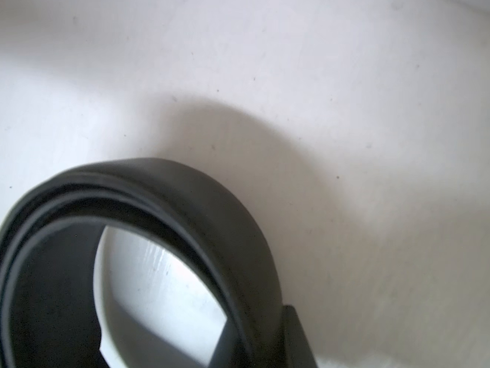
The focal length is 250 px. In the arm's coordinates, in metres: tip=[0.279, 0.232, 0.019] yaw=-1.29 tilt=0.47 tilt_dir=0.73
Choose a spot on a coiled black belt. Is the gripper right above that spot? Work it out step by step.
Coiled black belt: at (28, 337)
Going straight down, the gripper lands at: (266, 302)
Offset right in the image ≈ -0.103 m
Offset up in the image ≈ -0.016 m
Image right, in the arm's axes = (cos(yaw), sin(yaw)) = (cos(-1.29), sin(-1.29)) = (0.277, -0.961)
Image up, in the arm's axes = (-sin(yaw), cos(yaw)) = (0.961, 0.277)
Move = offset right · image right + offset up · image up = -0.103 · (0.277, -0.961) + (-0.016) · (0.961, 0.277) = (-0.044, 0.095) m
Goal = tip + move = (0.279, 0.232) + (-0.044, 0.095) = (0.235, 0.327) m
Length of the move = √((-0.044)² + 0.095²) = 0.105 m
Lined up (within 0.02 m)? 0.105 ≥ 0.02, so no
